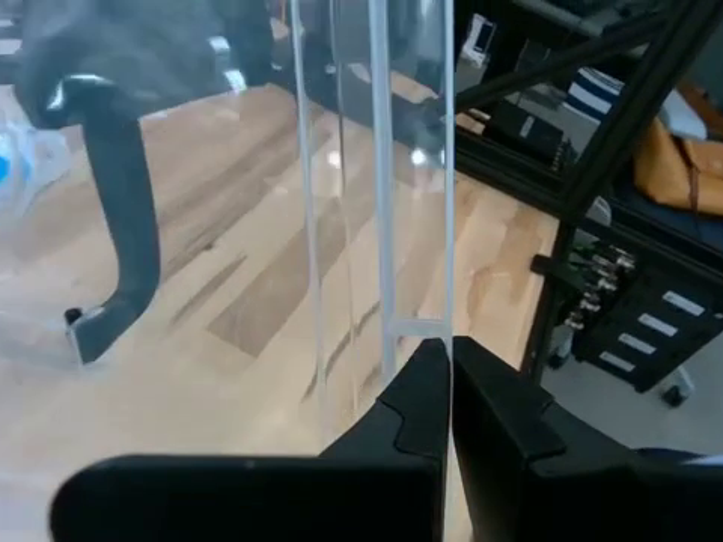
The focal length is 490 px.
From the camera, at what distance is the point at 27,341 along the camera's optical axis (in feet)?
1.07

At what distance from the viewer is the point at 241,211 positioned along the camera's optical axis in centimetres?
45.9

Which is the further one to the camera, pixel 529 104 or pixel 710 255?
pixel 529 104

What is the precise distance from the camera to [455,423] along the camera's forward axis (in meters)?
0.09

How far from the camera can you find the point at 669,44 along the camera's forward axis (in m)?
0.43

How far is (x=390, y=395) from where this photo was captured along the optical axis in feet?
0.25

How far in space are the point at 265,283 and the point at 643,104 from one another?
1.316ft

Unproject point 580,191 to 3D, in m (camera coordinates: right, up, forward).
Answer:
(0.251, 0.091, 0.545)

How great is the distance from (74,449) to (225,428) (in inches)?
3.29

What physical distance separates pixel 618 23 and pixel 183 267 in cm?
45.7

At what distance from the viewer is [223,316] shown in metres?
0.38

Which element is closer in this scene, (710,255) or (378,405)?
(378,405)

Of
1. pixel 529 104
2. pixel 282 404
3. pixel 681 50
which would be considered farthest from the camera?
pixel 529 104

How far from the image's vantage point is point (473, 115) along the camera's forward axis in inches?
25.87

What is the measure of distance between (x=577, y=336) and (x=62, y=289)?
59.5 centimetres

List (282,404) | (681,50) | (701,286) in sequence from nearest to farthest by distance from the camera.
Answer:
1. (282,404)
2. (681,50)
3. (701,286)

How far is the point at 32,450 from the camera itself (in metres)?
0.28

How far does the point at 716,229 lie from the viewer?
1137mm

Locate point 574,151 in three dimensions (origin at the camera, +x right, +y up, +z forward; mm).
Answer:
(290, 163, 647)

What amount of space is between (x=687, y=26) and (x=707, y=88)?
1041 millimetres

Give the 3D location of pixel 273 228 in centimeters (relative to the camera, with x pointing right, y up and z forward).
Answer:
(-8.1, 3.9, 45.5)

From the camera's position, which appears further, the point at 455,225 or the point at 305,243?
the point at 455,225

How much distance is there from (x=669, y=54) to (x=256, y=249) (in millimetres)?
416
